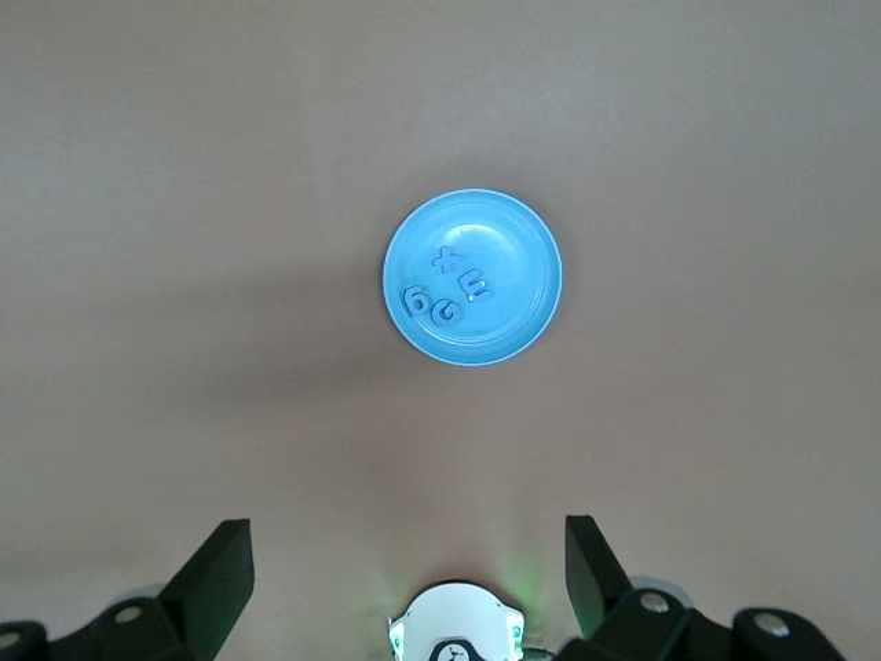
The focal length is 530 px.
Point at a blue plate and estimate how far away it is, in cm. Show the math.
Location: (472, 274)
Edge pixels: (394, 238), (551, 316)
Size in pixels = √((551 − 394)² + (316 − 238)²) = 175 px
Physical size ≈ 19.5 cm
Distance = focal length × physical size ÷ size in pixels = 530 × 19.5 ÷ 175 = 59.1 cm
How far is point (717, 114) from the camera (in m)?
0.56
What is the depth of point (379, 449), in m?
0.67
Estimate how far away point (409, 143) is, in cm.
56.7
